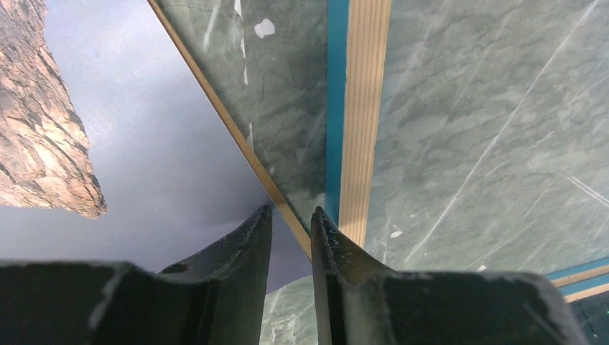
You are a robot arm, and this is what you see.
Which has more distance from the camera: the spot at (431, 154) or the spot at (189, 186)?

The spot at (431, 154)

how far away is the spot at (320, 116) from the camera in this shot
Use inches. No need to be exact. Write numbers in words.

Five inches

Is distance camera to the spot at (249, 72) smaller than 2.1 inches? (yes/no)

No

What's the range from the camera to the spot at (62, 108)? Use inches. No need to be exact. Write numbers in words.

Four inches

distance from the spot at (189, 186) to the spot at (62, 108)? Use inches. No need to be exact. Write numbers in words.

Two inches

